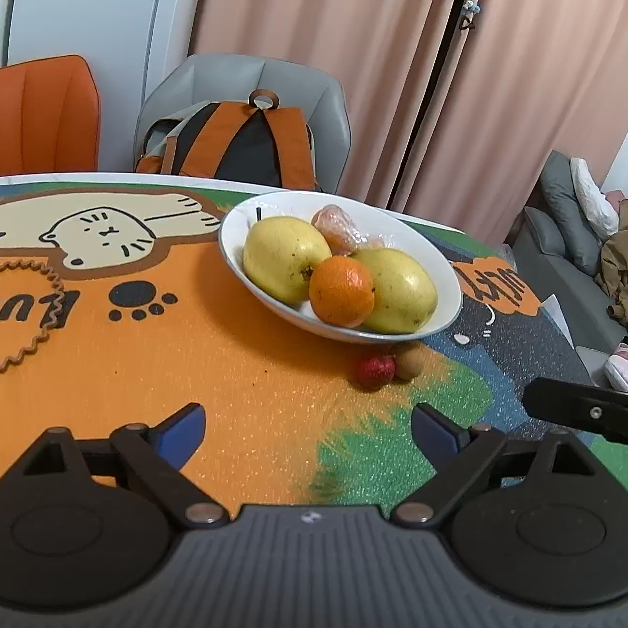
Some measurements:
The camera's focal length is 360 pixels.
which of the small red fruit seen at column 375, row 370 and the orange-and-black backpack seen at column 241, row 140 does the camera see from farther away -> The orange-and-black backpack.
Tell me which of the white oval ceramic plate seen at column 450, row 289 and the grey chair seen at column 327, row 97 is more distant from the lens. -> The grey chair.
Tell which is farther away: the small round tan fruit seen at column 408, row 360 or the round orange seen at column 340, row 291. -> The small round tan fruit.
